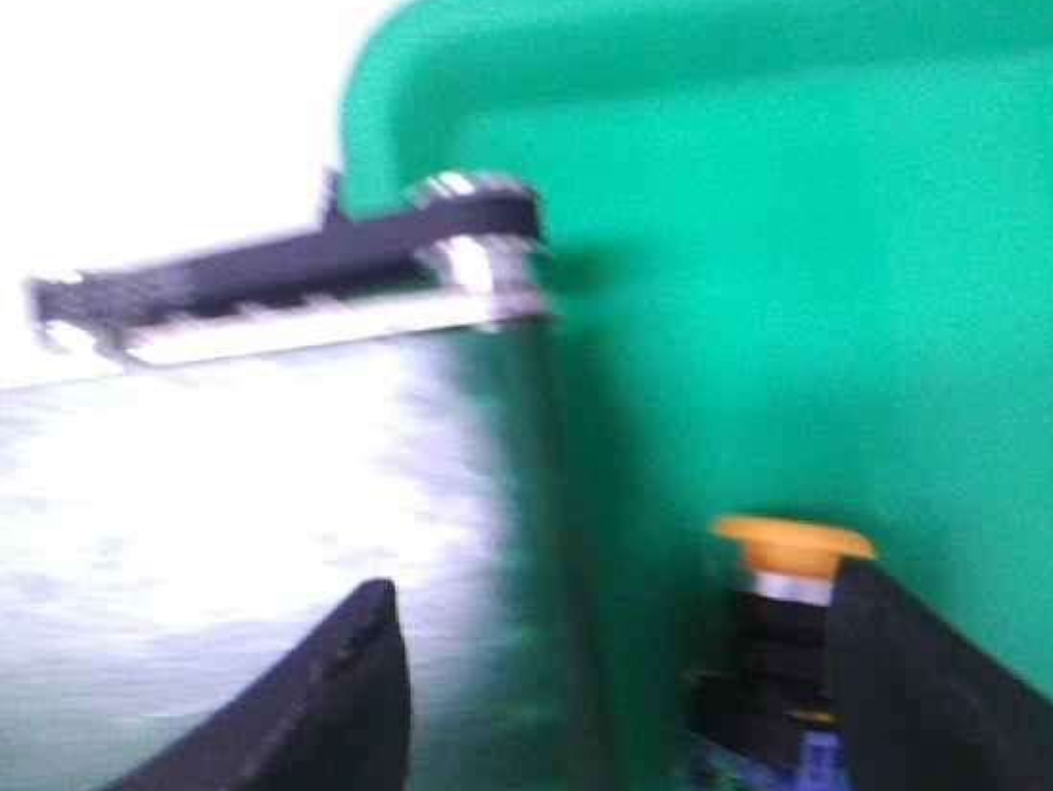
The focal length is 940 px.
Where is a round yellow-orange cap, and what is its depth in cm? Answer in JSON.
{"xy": [777, 546], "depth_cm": 21.6}
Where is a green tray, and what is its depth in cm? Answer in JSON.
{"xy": [889, 204], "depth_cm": 25.8}
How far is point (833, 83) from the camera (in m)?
0.26
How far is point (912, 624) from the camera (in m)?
0.10
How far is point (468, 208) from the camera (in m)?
0.19
